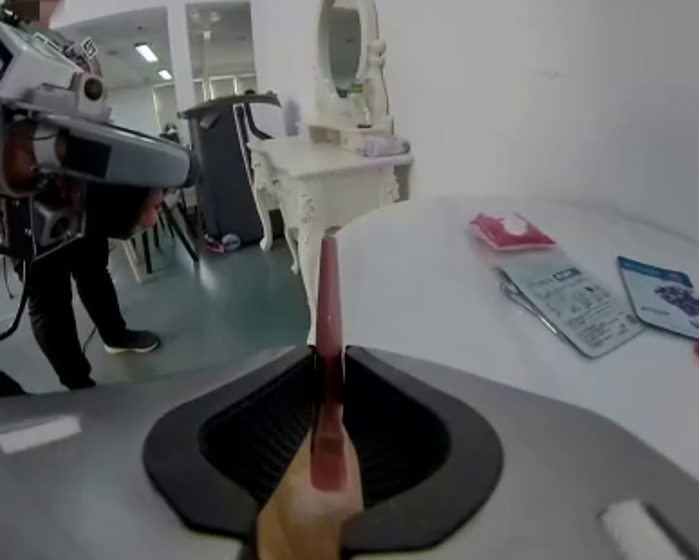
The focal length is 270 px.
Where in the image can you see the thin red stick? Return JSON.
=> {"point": [326, 308]}
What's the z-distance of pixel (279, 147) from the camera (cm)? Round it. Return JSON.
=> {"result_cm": 117}
